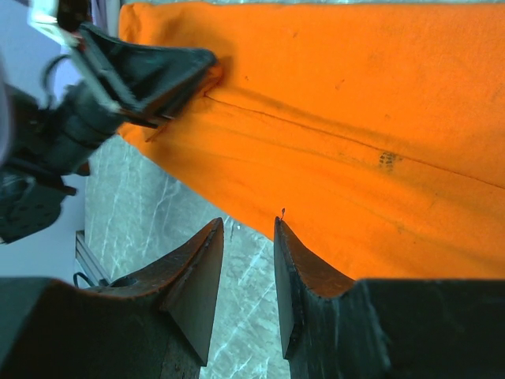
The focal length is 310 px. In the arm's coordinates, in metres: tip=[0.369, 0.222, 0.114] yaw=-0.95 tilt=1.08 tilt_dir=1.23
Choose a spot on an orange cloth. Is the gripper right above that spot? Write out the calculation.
Orange cloth: at (355, 118)
Going straight down, the gripper lands at: (351, 209)
Gap right in the picture ≈ 0.001 m
Gap up in the picture ≈ 0.062 m
Picture right, in the arm's axes = (cos(yaw), sin(yaw)) = (cos(-0.95), sin(-0.95)) = (0.582, -0.813)
Picture up, in the arm's axes = (-sin(yaw), cos(yaw)) = (0.813, 0.582)
Move = gap right * picture right + gap up * picture up = 0.001 * (0.582, -0.813) + 0.062 * (0.813, 0.582) = (0.051, 0.035) m
Goal = tip + move = (0.369, 0.222) + (0.051, 0.035) = (0.420, 0.257) m
Distance to move = sqrt(0.051^2 + 0.035^2) = 0.062 m
Lined up (within 0.02 m)? 0.062 >= 0.02, so no
